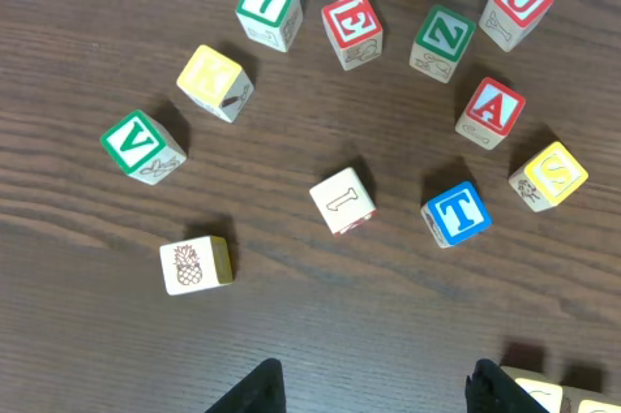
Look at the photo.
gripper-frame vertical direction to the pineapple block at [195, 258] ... down
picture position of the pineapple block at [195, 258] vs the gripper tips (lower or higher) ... higher
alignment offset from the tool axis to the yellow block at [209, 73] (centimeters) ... 10 to the left, 5 up
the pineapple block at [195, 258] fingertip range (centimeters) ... 18
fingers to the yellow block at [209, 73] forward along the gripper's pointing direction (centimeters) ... 20
